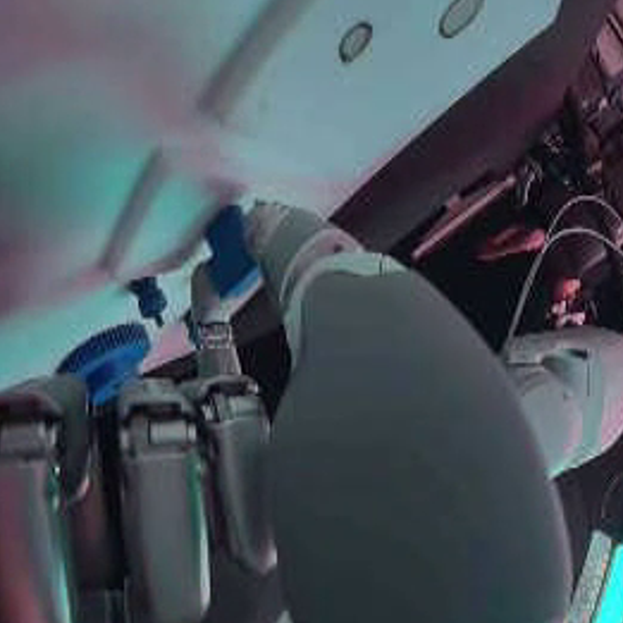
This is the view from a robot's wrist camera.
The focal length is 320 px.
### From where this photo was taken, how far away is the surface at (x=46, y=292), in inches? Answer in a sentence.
From the lens, the surface at (x=46, y=292) is about 3.7 inches away.

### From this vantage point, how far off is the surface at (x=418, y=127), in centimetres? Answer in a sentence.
The camera is separated from the surface at (x=418, y=127) by 18.2 centimetres.

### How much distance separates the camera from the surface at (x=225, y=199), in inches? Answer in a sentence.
Relative to the camera, the surface at (x=225, y=199) sits at a depth of 4.9 inches.

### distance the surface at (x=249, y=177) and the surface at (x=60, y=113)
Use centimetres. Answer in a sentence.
In the real scene, the surface at (x=249, y=177) and the surface at (x=60, y=113) are separated by 7.5 centimetres, point to point.

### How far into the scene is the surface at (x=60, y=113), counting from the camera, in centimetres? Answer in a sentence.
The depth of the surface at (x=60, y=113) is 5.4 centimetres.

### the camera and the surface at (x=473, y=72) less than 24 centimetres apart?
yes

